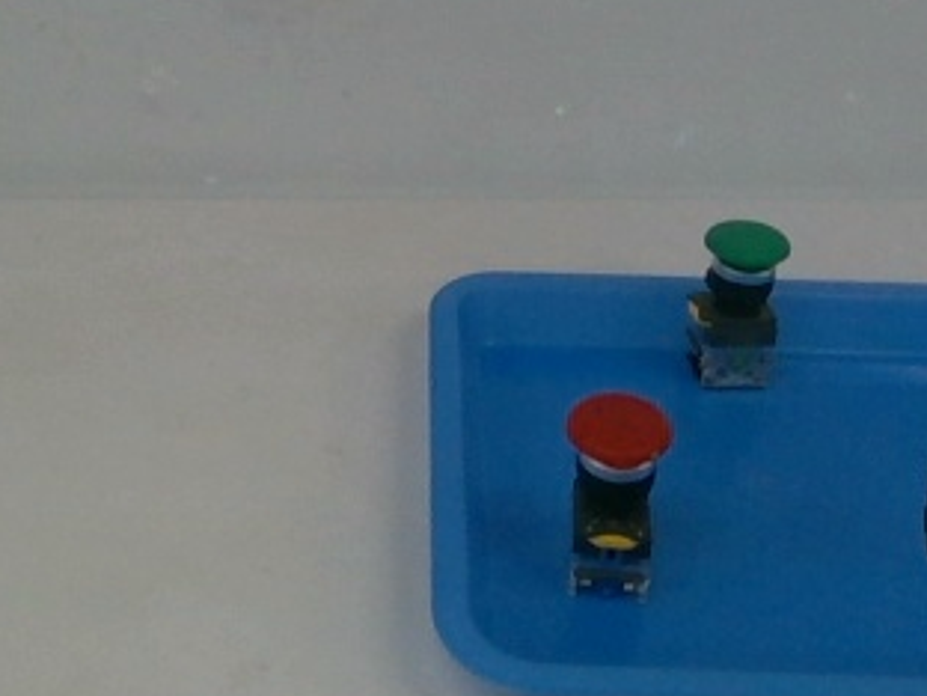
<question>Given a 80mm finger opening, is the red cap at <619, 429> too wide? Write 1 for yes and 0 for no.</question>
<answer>0</answer>
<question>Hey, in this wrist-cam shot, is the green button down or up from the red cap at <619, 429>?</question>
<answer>up</answer>
